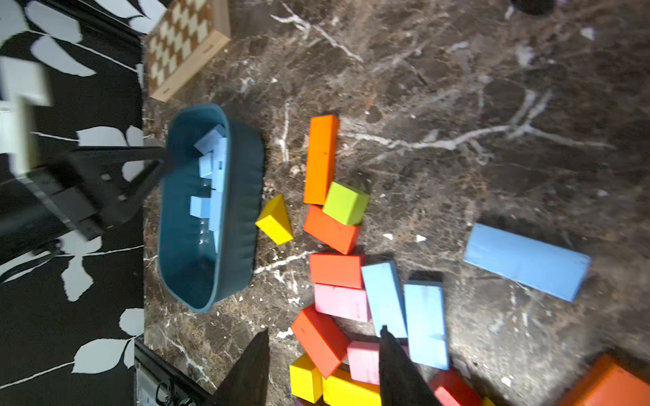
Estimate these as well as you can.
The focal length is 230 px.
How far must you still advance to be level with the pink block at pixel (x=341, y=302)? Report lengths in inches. ~4.1 in.
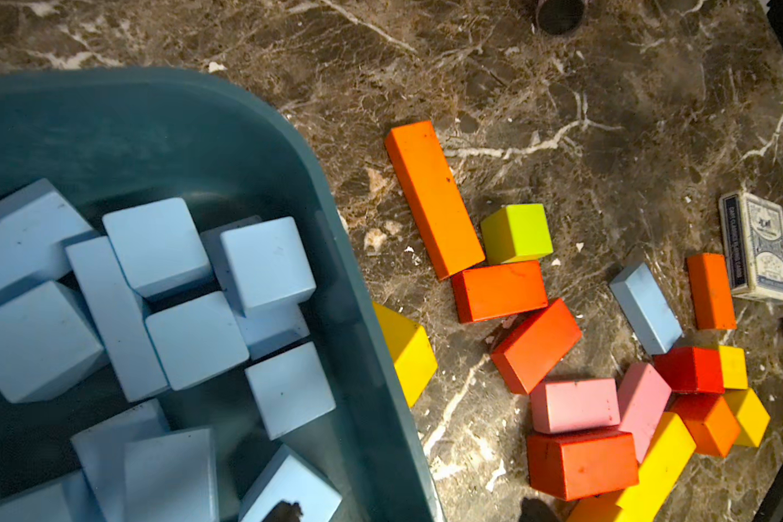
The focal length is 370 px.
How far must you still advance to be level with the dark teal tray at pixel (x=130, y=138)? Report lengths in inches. ~3.8 in.
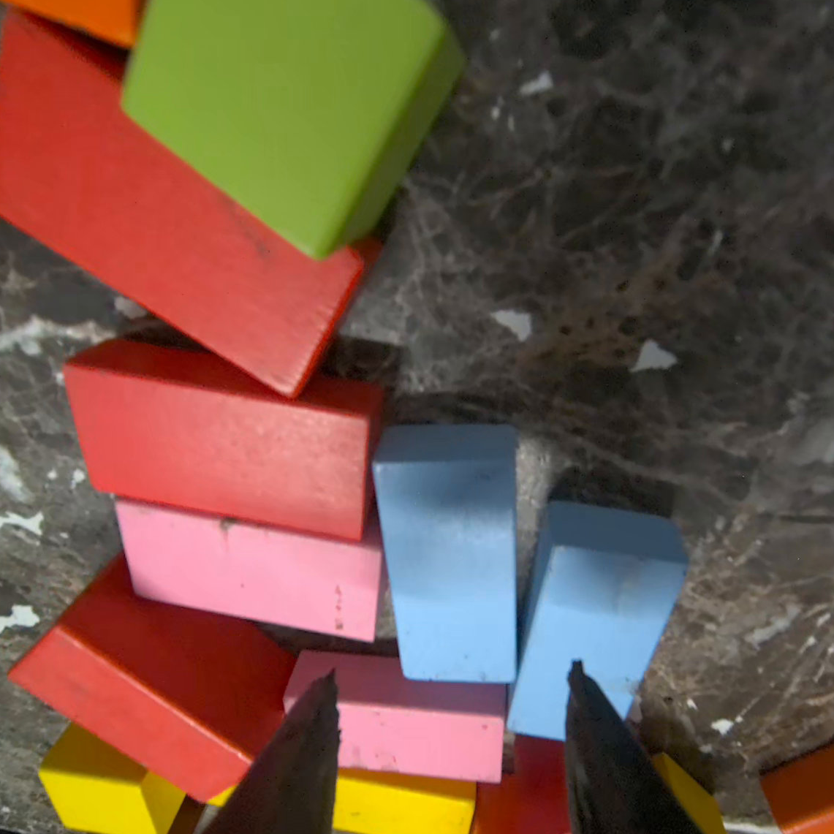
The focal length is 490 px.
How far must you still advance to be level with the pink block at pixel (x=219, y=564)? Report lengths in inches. ~1.0 in.
